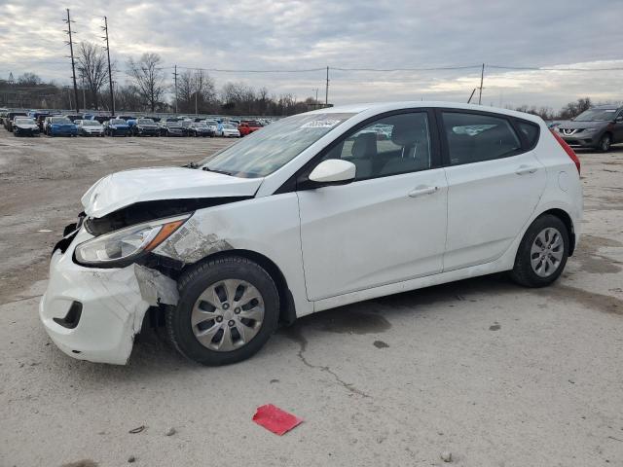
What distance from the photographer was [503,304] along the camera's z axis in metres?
4.38

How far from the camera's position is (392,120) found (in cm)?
398

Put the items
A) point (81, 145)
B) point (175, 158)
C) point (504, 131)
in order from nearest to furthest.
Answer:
point (504, 131) < point (175, 158) < point (81, 145)

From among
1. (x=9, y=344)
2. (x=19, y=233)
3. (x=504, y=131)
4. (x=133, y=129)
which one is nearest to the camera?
(x=9, y=344)

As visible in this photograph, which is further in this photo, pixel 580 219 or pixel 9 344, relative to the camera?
pixel 580 219

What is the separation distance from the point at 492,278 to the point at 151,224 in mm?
3458

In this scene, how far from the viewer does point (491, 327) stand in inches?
154

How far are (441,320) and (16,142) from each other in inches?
1269

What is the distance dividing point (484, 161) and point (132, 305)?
303 cm

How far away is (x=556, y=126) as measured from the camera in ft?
70.5

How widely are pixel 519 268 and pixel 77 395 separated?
3.70 meters

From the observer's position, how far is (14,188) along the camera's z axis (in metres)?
11.8

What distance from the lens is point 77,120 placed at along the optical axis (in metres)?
48.8

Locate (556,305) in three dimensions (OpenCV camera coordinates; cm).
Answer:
(210, 62, 434)

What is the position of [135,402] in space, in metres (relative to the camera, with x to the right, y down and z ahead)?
(-1.02, 0.98, 2.92)

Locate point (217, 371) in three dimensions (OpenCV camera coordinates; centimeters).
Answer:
(-60, 89, 325)

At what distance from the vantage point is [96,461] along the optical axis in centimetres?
242

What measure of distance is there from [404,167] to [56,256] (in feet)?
8.52

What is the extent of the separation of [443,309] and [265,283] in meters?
1.74

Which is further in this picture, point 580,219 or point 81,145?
point 81,145

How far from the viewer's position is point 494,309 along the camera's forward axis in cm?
425

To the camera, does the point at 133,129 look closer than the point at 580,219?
No

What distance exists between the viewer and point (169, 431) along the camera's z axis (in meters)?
2.63
